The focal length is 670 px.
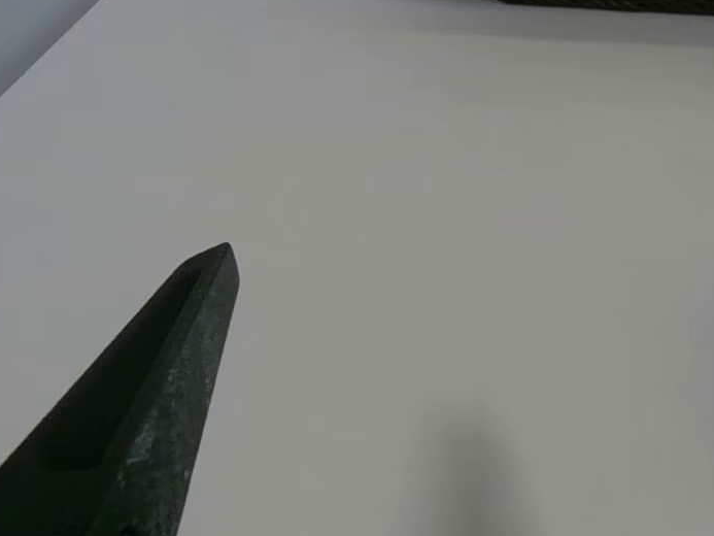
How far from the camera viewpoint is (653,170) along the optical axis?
28.7 centimetres

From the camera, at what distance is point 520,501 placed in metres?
0.18

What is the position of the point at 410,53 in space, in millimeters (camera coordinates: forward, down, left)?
(373, -120, -31)

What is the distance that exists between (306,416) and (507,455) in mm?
63

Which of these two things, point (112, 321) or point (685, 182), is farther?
point (685, 182)

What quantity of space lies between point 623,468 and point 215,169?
210 millimetres

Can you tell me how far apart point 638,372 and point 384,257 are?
0.10 metres

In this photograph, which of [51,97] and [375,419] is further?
[51,97]

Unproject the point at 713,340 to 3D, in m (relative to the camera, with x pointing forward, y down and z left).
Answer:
(0.218, 0.025, -0.123)

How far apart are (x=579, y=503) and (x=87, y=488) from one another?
0.15 metres

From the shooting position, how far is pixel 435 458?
0.20 meters

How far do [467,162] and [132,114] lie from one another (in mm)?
168

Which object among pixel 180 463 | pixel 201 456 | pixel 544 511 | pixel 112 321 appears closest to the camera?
pixel 180 463

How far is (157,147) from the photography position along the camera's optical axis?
1.048 feet

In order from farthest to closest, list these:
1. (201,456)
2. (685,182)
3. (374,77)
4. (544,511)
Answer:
1. (374,77)
2. (685,182)
3. (201,456)
4. (544,511)

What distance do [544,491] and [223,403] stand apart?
102 mm

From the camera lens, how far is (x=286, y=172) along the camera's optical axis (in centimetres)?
30.1

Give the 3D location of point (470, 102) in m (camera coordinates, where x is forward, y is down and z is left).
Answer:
(0.334, -0.084, -0.058)

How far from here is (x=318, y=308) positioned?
0.791ft

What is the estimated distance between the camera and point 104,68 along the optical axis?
37.7cm

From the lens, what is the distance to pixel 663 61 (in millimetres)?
353

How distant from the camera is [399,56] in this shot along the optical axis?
37.0 centimetres
